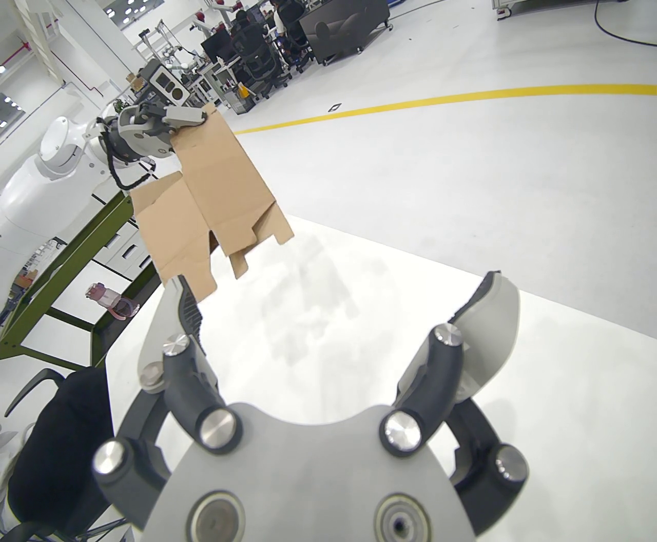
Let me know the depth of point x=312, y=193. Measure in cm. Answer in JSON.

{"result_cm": 172.5}

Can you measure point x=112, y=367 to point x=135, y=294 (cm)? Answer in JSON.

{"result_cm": 63.2}

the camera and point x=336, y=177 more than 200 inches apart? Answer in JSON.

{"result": false}

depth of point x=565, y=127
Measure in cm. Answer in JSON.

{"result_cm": 102.4}

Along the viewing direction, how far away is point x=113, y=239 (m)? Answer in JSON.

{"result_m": 1.492}

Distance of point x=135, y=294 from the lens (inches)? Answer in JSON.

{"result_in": 43.4}

